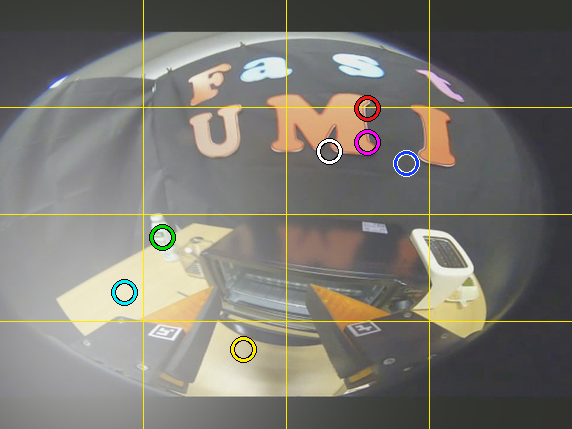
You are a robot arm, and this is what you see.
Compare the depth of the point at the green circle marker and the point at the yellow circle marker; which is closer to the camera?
The closer one is the point at the yellow circle marker.
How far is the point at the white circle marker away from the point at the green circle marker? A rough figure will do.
roughly 596 millimetres
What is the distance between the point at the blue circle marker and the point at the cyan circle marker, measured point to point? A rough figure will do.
Close to 943 millimetres.
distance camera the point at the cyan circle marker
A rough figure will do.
It's about 373 millimetres away.
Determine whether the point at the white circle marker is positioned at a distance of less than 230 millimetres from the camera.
No
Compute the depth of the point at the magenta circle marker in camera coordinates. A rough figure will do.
510 millimetres or so.
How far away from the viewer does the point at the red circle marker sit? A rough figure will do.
Close to 458 millimetres.
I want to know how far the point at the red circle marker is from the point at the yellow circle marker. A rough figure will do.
roughly 731 millimetres
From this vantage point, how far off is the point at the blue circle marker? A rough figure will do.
Maybe 494 millimetres.
